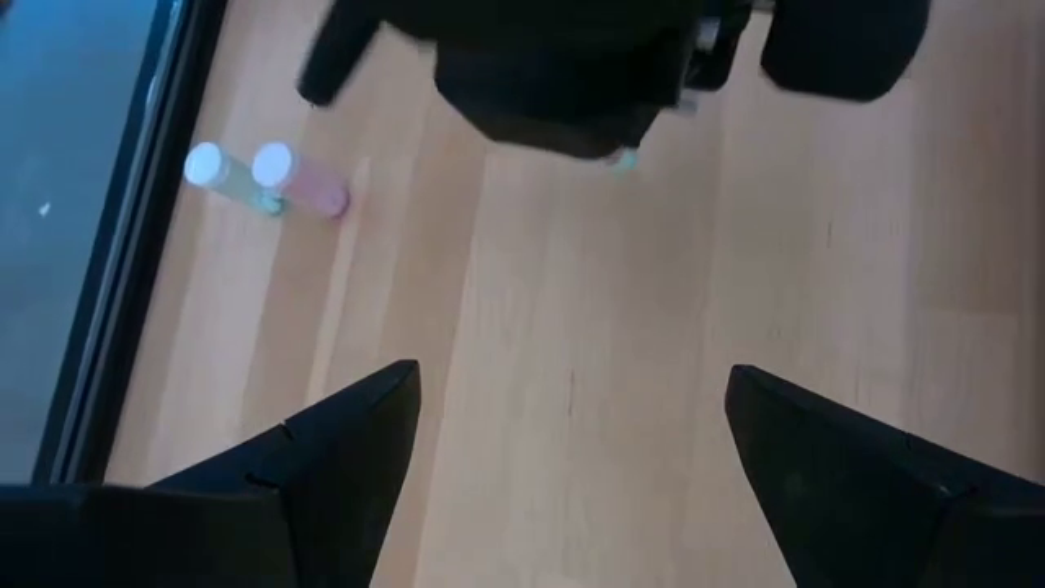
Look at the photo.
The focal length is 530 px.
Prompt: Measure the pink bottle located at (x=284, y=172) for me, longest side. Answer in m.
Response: 0.063 meters

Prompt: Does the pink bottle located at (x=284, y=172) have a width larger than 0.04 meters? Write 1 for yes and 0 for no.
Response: 0

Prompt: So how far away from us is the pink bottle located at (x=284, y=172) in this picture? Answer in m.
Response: 0.296 meters

